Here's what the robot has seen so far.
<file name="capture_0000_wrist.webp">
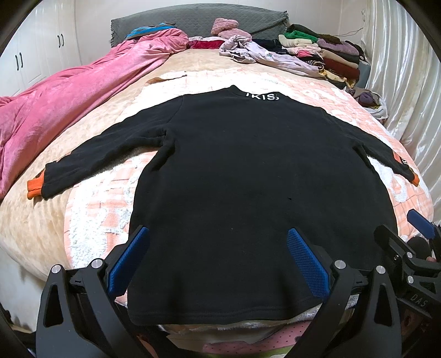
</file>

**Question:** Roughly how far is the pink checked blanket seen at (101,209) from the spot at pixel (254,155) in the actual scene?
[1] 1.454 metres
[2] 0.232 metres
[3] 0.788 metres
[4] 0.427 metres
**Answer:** [2]

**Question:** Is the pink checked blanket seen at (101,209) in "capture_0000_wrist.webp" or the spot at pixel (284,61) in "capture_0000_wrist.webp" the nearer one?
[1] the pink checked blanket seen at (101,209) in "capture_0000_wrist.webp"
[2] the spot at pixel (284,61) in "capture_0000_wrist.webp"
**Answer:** [1]

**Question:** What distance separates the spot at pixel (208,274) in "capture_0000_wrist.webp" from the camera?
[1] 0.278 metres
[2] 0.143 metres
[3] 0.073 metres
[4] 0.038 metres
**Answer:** [2]

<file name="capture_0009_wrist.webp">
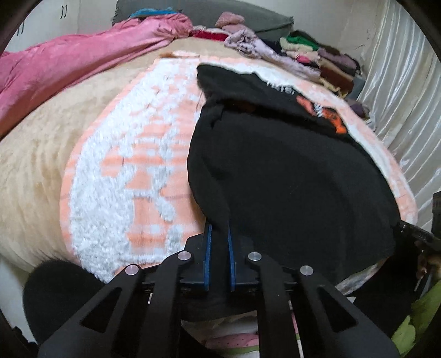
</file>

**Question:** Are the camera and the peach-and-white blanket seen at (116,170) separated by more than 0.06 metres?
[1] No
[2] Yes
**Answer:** [2]

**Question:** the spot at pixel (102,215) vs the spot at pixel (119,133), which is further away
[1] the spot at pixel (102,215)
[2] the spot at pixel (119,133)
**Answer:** [2]

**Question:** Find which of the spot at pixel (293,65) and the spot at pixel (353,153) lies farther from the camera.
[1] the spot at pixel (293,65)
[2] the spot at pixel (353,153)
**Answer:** [1]

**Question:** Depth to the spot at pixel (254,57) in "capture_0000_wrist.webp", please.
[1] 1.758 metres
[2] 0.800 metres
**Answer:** [2]

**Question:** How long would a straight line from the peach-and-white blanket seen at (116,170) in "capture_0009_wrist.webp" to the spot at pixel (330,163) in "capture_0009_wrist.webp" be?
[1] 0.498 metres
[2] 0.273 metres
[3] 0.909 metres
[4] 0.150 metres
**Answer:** [2]

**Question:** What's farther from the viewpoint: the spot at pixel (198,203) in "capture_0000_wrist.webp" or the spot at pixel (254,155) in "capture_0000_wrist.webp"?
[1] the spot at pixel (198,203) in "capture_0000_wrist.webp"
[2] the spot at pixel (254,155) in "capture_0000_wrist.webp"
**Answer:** [2]

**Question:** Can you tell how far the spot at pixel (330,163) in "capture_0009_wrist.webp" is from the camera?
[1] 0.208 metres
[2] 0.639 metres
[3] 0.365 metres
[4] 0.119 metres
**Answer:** [1]

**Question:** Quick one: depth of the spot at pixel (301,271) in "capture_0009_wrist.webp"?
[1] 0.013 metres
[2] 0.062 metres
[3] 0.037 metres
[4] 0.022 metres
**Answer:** [2]

